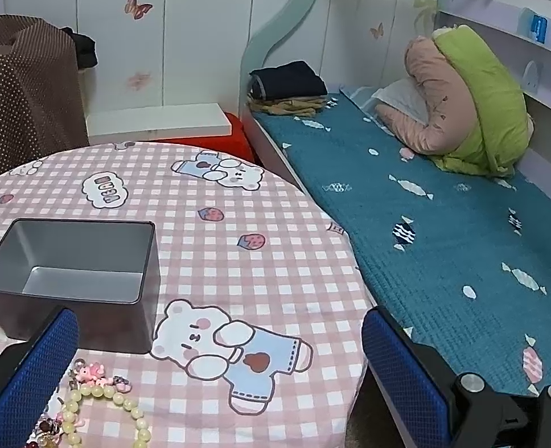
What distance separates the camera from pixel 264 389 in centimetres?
25.7

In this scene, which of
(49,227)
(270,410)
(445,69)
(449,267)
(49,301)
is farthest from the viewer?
(445,69)

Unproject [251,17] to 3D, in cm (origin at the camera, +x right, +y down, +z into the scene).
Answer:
(-7.8, -95.5, 143.0)

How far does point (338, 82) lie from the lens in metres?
1.76

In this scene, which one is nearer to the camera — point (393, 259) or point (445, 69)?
point (393, 259)

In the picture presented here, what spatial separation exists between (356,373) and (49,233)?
1.010 feet

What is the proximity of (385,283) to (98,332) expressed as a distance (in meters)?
0.67

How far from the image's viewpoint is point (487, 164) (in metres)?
1.26

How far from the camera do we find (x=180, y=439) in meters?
0.21

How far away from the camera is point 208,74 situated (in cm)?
154.1

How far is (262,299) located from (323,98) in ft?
4.52

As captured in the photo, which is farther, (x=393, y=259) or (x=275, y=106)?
(x=275, y=106)

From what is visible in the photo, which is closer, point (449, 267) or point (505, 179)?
point (449, 267)

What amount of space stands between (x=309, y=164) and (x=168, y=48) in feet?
2.85

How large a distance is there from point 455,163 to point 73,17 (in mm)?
1726

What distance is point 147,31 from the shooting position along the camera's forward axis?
1318 mm

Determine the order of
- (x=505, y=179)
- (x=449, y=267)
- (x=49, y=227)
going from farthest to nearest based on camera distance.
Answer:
(x=505, y=179) → (x=449, y=267) → (x=49, y=227)

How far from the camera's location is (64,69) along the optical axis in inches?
36.14

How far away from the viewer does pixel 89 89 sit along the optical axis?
1.37 metres

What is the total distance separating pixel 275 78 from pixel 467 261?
1.06 meters

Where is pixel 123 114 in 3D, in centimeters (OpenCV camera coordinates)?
(-68.6, -50.6, 144.5)

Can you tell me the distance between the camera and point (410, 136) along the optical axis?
1.37 metres

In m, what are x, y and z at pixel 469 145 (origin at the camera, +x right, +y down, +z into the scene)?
(0.786, -0.296, 1.223)
